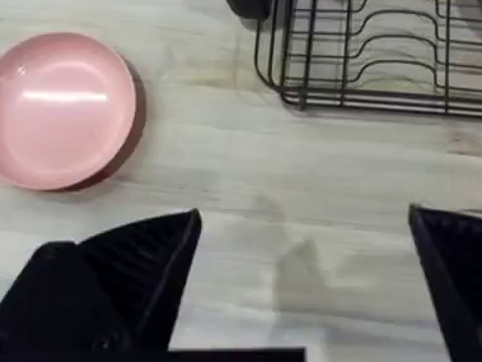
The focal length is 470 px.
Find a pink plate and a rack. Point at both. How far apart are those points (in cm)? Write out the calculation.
Pink plate: at (56, 97), depth ≈ 51.8 cm
Rack: at (373, 46), depth ≈ 52.0 cm
Offset in the image plane ≈ 35.8 cm
Depth offset = 52.0 - 51.8 = 0.2 cm
Distance = √(offset in the image plane² + depth offset²) = √(35.8² + 0.2²) = 35.8 cm
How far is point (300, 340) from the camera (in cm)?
45.8
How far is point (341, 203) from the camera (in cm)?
48.5
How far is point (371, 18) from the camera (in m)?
0.527
